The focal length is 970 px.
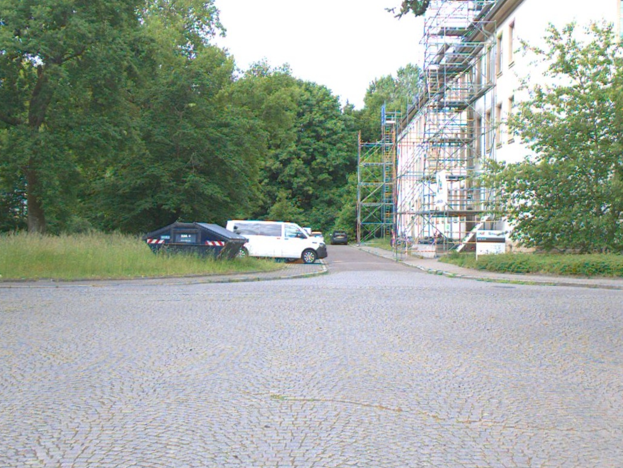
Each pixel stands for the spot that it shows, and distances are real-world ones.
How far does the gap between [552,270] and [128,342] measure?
75.9 ft

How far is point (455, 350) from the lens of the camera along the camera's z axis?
491 inches

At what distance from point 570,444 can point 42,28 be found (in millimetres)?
43123

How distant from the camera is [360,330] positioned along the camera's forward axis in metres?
15.0

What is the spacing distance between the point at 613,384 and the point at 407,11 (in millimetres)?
5407

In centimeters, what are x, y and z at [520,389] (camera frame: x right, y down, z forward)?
(205, 145, 950)

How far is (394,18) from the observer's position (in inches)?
503

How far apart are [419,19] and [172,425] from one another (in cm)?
738

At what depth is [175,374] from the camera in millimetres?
10364

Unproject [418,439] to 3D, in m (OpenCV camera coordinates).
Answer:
(0.79, 1.45, 7.20)

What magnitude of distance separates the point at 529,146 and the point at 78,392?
107 ft

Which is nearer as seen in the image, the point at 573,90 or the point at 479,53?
the point at 573,90

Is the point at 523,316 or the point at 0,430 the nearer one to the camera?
the point at 0,430

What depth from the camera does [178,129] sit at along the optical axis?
2954 inches

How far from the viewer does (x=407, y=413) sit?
27.0 feet

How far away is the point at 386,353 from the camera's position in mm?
12133

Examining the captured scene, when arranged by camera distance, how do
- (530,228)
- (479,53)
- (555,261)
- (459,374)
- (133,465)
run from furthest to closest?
(479,53) → (530,228) → (555,261) → (459,374) → (133,465)

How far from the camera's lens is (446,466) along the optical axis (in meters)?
6.36

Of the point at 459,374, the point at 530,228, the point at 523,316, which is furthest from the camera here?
the point at 530,228

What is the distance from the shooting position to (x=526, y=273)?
113ft

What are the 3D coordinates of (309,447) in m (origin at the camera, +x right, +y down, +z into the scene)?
(-0.01, 1.44, 6.91)

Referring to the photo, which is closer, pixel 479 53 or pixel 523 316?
pixel 523 316

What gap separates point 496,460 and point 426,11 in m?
7.75
